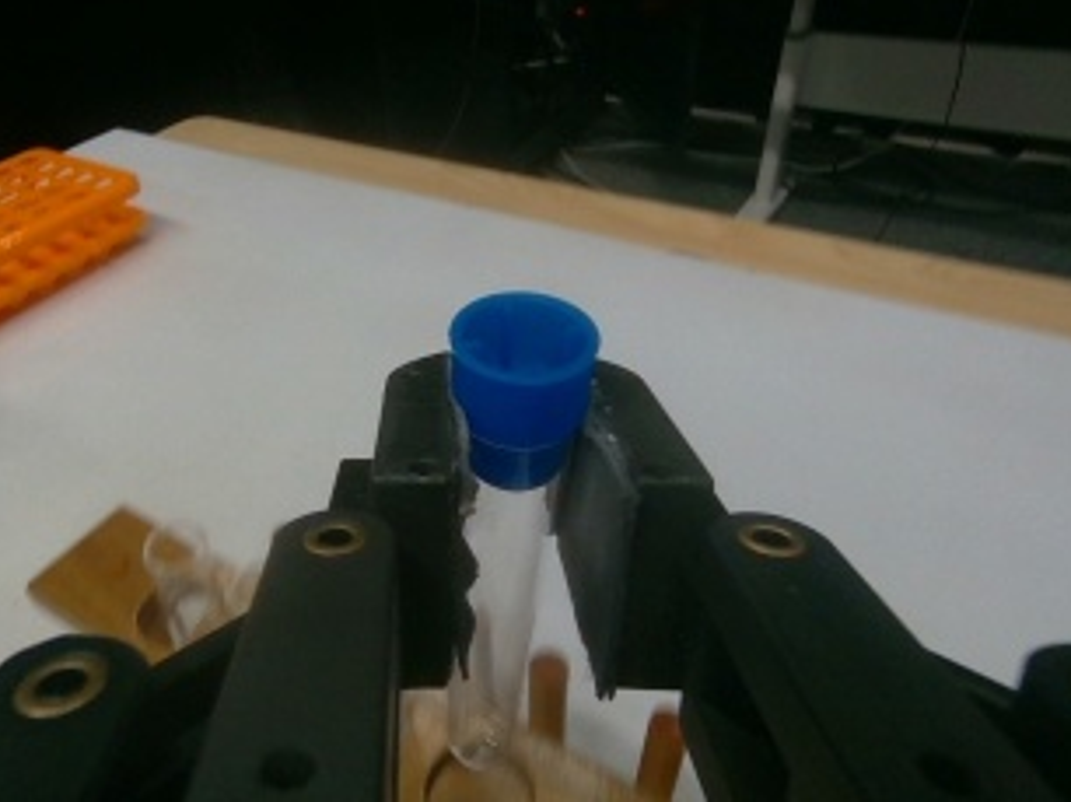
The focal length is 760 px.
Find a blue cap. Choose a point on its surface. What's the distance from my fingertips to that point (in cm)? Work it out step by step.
Where the fingertips would meet: at (492, 425), depth ≈ 11.2 cm
Blue cap: at (523, 337), depth ≈ 9.4 cm
Forward = object depth - fingertip depth = 9.4 - 11.2 = -1.8 cm
Right of the fingertips ≈ 0.2 cm
Down from the fingertips ≈ -1.2 cm
Total distance = √(forward² + right² + down²) = √((-1.8)² + 0.2² + (-1.2)²) = 2.2 cm
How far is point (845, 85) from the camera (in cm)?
154.9
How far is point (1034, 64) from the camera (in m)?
1.366
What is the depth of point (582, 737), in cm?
24.9
